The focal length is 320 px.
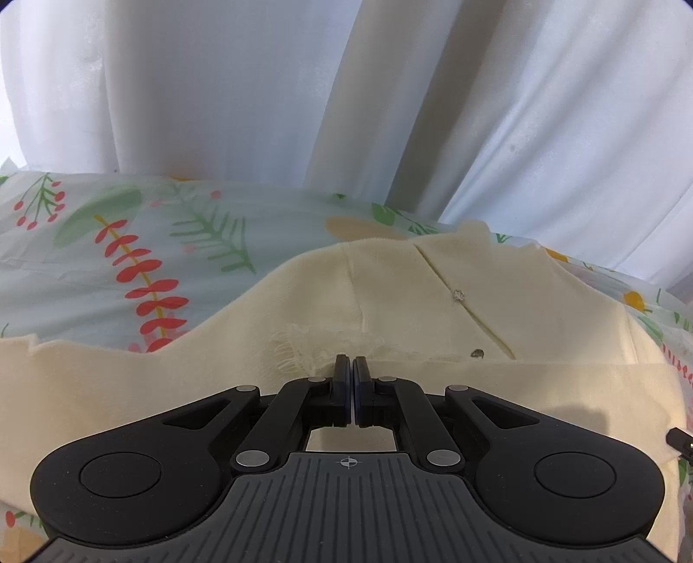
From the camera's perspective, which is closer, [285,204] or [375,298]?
[375,298]

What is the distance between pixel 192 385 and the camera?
14.2 centimetres

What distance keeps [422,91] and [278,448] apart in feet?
0.84

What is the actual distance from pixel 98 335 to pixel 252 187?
0.549 feet

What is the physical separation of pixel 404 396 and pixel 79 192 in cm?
29.8

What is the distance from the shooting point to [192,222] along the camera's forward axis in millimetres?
216

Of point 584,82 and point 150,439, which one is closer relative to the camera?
point 150,439

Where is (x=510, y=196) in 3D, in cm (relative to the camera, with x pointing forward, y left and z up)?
(30.5, -17.5, 9.7)

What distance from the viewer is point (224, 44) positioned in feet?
0.56

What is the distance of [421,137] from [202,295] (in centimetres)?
21.6

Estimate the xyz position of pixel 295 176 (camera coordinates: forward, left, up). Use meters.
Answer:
(0.271, 0.045, 0.097)

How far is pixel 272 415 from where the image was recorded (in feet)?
0.26

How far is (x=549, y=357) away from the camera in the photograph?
0.691 ft

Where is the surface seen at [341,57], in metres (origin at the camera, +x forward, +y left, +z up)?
(0.184, 0.004, 0.160)

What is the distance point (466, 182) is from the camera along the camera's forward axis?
29.1 cm

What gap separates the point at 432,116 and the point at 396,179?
71 millimetres

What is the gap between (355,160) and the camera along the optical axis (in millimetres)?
263

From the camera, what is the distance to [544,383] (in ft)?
0.62

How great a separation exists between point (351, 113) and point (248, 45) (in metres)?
0.10

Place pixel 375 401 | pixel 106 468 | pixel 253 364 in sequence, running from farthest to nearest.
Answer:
pixel 253 364
pixel 375 401
pixel 106 468

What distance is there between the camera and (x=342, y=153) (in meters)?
0.26

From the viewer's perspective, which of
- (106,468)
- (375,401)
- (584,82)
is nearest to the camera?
(106,468)

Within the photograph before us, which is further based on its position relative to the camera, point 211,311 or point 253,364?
point 211,311
